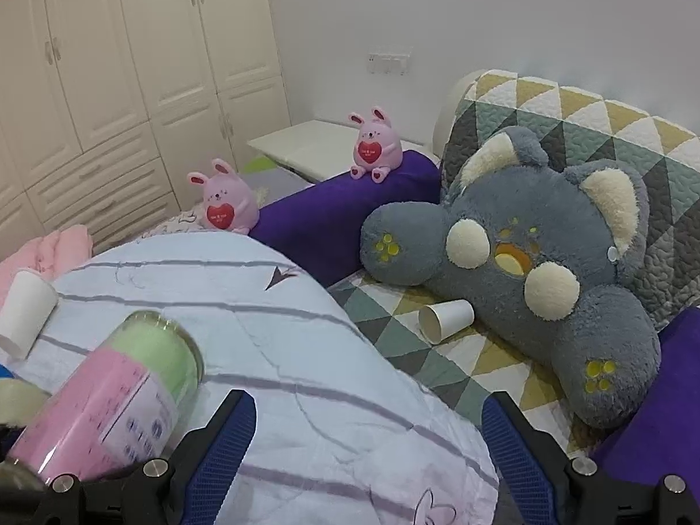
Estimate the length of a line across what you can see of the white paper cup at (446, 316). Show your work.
Physical size: about 10.6 cm
Edge pixels: (420, 330), (471, 305)
Size in the image = sqrt((471 - 420)^2 + (330 - 305)^2) = 57 px
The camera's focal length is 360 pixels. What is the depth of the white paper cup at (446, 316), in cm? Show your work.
Distance = focal length * physical size / size in the image = 360 * 10.6 / 57 = 66.9 cm
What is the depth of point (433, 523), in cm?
19.2
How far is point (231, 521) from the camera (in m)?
0.152
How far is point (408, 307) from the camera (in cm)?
72.5
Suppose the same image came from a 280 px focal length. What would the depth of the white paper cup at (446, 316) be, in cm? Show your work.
Distance = focal length * physical size / size in the image = 280 * 10.6 / 57 = 52.1 cm
